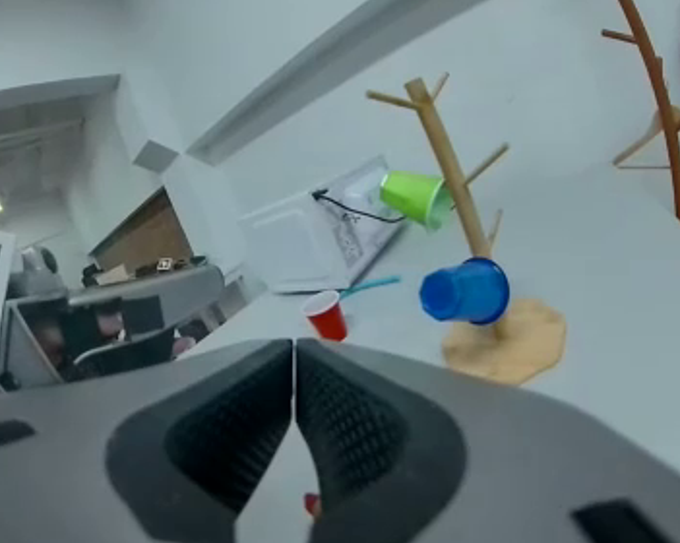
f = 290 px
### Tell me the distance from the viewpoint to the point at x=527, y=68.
about 696 millimeters

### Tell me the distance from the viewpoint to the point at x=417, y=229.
about 899 millimeters

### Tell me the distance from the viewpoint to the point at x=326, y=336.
about 534 millimeters

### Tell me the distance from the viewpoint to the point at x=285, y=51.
about 891 millimeters

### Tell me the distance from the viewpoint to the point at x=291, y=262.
about 743 millimeters

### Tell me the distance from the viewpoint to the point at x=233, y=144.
about 1463 millimeters

